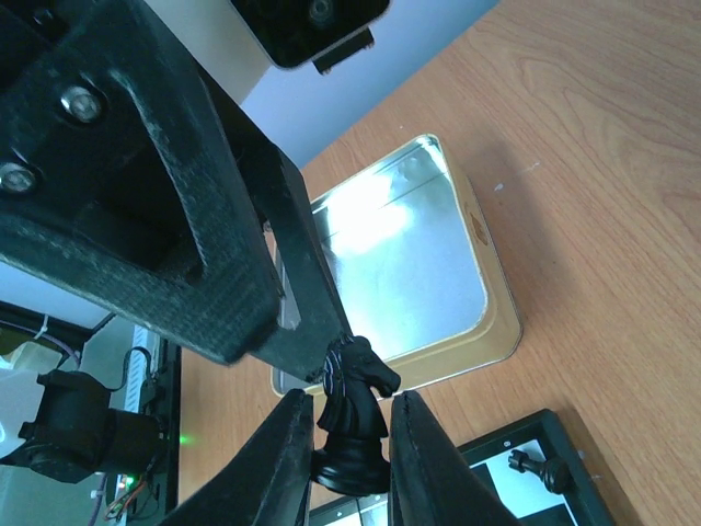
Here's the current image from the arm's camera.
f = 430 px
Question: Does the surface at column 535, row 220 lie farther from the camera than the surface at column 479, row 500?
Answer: Yes

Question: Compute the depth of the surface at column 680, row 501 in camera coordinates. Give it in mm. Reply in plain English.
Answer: Measured from the camera, the surface at column 680, row 501 is 205mm away.

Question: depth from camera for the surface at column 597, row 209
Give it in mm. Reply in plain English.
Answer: Looking through the camera, the surface at column 597, row 209 is about 295mm away.

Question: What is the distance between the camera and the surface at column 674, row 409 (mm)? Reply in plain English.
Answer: The surface at column 674, row 409 sits 222mm from the camera.

